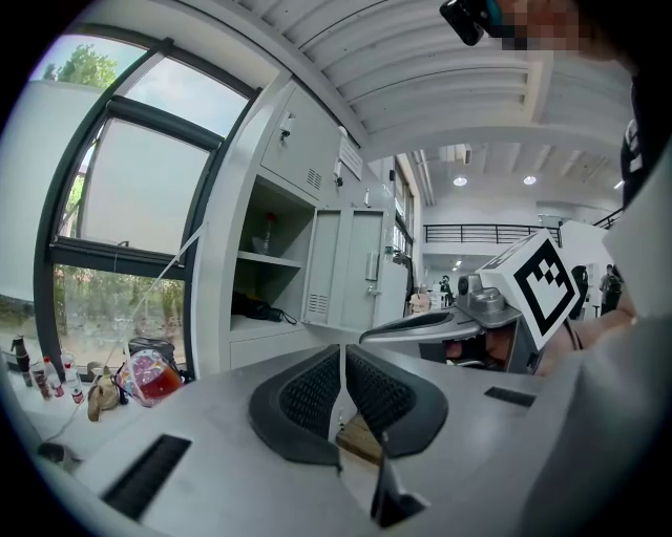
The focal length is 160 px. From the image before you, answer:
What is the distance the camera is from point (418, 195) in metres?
5.570

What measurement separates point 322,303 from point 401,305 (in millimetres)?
1056

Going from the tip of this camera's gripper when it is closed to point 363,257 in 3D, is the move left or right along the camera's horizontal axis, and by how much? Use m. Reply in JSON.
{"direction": "right", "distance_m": 0.077}

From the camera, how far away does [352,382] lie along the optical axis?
0.303ft

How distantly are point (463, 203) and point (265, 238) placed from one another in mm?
7206

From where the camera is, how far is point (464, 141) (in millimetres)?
1080

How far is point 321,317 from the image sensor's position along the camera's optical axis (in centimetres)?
52.7

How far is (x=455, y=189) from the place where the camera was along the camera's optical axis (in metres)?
5.142

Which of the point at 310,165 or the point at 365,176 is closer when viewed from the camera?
the point at 310,165

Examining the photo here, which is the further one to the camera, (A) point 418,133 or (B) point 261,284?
(A) point 418,133

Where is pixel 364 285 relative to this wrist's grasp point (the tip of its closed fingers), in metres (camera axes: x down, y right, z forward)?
(0.005, 0.078, 0.400)

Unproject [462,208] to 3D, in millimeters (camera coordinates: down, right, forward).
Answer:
(-2344, 4831, 5040)

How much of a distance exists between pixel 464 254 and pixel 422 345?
675.5 cm

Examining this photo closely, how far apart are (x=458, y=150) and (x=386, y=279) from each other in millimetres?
5785

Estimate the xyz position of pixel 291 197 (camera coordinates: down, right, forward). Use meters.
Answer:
(-0.236, -0.157, 0.493)

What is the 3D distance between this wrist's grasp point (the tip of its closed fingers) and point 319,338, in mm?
561

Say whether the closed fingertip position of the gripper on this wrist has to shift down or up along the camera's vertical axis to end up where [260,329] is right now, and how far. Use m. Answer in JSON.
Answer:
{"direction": "down", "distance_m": 0.124}

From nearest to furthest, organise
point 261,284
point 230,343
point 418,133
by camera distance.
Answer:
point 230,343 < point 261,284 < point 418,133

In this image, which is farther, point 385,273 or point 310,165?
point 385,273

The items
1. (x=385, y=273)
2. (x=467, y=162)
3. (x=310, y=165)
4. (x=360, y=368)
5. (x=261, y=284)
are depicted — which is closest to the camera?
(x=360, y=368)

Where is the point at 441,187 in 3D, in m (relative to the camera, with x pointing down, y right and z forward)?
(-3.352, 4.251, 5.457)

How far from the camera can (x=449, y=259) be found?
5310mm

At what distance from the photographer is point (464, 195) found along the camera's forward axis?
495.0cm

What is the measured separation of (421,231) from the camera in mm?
5734

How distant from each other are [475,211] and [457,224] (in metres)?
0.902

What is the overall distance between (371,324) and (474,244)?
6629 millimetres

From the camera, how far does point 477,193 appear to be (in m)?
4.572
